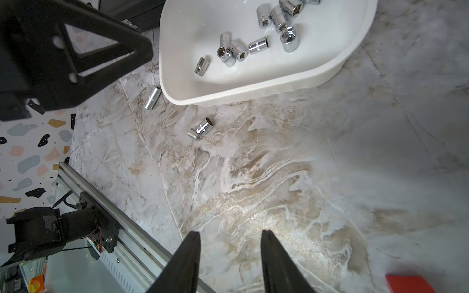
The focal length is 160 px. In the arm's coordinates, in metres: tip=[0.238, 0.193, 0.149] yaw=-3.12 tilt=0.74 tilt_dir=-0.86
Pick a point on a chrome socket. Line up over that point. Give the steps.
Chrome socket: pixel (264, 18)
Going straight down, the gripper lands at: (284, 196)
Error right in the picture ~ -0.017 m
Error up in the picture ~ 0.219 m
Picture right, in the arm's axes = (cos(yaw), sin(yaw)) = (cos(-3.12), sin(-3.12)) = (-1.000, -0.022)
Picture up, in the arm's axes = (-sin(yaw), cos(yaw)) = (0.022, -1.000)
Move = error right * picture right + error up * picture up = -0.017 * (-1.000, -0.022) + 0.219 * (0.022, -1.000) = (0.022, -0.219) m
New position = tip + move = (0.238, 0.193) + (0.022, -0.219) = (0.260, -0.026) m
Length of the move = sqrt(0.022**2 + (-0.219)**2) = 0.220 m
Lined up already (within 0.02 m)? 0.220 >= 0.02, so no
